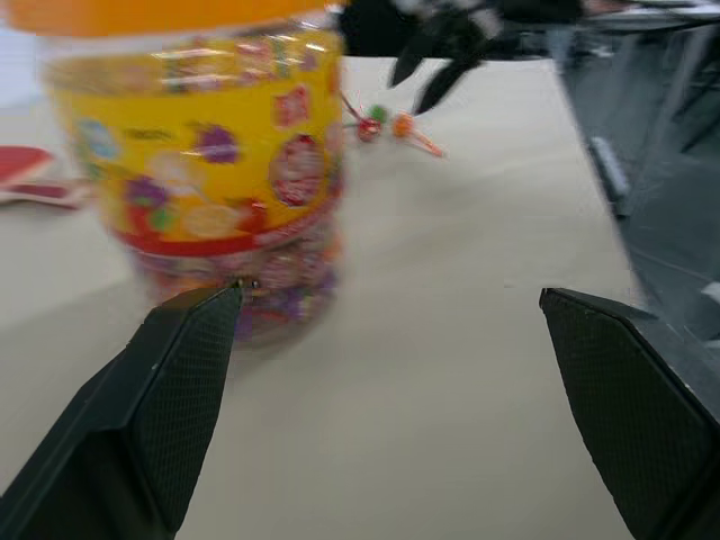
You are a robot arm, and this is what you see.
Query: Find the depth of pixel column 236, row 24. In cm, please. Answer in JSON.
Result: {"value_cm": 15.6}
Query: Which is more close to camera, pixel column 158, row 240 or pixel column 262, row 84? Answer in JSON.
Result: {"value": "pixel column 262, row 84"}
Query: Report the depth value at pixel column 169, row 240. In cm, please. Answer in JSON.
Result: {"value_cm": 20.1}
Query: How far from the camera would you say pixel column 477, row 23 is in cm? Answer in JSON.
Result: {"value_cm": 35.6}
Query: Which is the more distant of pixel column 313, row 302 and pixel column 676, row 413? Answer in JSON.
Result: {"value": "pixel column 313, row 302"}
